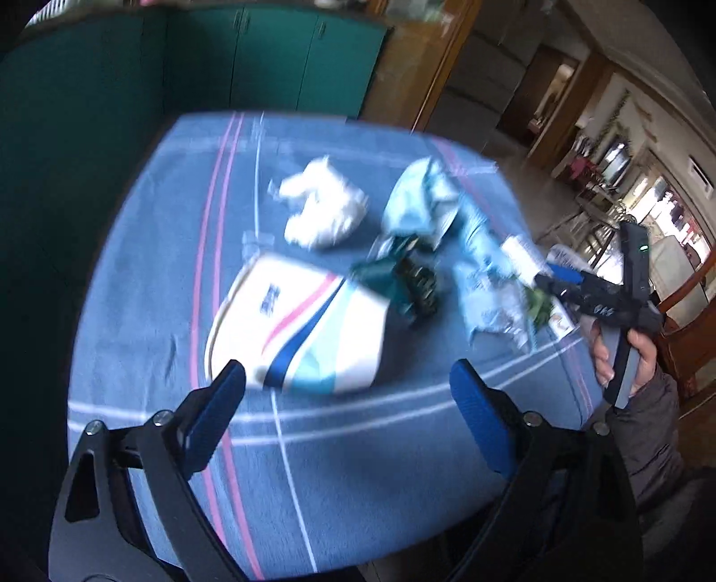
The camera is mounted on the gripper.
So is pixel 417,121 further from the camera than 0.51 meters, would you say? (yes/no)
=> yes
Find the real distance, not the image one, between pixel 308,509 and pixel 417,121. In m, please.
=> 1.408 meters
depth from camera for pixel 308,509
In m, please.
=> 0.110 meters
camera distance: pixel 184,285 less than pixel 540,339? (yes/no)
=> yes
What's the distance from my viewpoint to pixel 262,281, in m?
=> 0.150 meters
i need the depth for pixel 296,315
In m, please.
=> 0.140 meters
